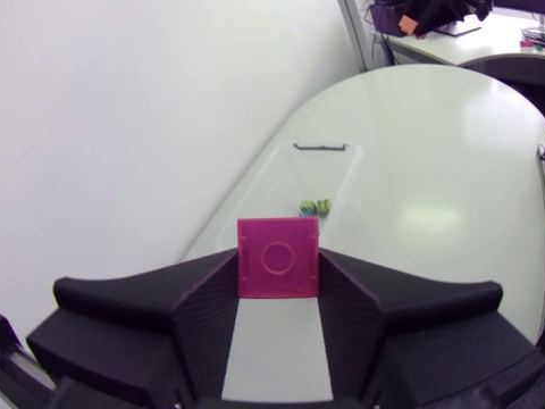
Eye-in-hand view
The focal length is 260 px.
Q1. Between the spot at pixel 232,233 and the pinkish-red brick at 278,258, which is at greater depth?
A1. The spot at pixel 232,233.

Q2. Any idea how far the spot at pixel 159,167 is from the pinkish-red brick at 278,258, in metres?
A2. Around 0.609 metres.

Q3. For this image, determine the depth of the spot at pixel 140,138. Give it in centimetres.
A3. Around 55.8 centimetres.

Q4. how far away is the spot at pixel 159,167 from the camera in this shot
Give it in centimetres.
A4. Around 61.9 centimetres.

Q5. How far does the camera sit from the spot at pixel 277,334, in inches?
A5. Around 18.5 inches.

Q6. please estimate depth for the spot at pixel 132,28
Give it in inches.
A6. Around 17.8 inches.

